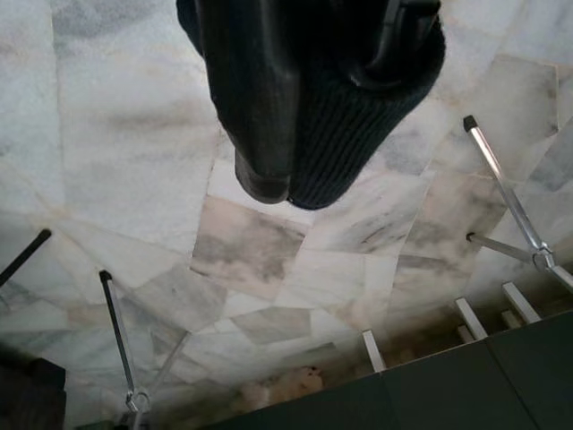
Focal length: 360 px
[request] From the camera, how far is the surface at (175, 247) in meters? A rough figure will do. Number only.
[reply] 1.00
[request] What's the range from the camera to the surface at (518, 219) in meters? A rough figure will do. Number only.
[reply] 0.83
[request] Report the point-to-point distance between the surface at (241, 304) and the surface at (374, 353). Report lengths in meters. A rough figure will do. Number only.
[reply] 0.58
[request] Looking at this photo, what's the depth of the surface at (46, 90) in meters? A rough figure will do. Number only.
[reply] 0.68
